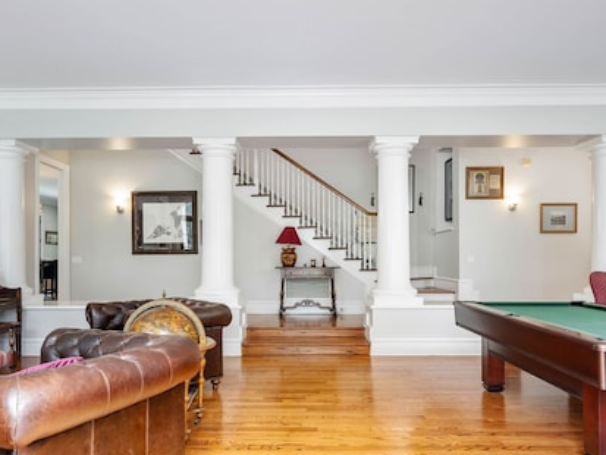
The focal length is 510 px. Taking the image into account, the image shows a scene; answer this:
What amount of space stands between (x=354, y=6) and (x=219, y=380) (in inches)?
142

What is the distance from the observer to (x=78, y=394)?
1881 millimetres

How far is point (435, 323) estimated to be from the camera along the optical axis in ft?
20.4

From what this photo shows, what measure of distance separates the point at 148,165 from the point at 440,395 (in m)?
6.60

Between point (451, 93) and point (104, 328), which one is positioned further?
point (451, 93)

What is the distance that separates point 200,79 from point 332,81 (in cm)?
150

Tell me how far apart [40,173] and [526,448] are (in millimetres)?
8251

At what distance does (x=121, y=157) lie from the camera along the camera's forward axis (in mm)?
9019

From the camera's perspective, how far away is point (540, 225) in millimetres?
8365

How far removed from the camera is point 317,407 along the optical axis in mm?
4180

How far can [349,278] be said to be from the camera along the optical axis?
354 inches

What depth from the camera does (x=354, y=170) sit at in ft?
31.0

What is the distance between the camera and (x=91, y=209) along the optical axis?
903 cm

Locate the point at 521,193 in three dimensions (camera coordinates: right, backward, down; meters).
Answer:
(3.59, -8.39, -0.55)

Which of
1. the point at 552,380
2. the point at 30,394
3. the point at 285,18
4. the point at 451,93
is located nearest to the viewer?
the point at 30,394

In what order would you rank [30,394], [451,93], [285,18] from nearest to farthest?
[30,394]
[285,18]
[451,93]

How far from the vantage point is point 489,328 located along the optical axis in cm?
412

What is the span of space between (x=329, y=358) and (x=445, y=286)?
3536mm

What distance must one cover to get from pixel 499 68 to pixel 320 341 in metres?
3.82

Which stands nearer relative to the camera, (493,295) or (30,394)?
(30,394)

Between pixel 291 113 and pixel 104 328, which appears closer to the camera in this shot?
pixel 104 328

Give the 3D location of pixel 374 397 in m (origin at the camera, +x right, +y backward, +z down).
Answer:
(0.64, -4.45, 1.52)

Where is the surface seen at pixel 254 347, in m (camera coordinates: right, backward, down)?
(-0.62, -6.35, 1.53)
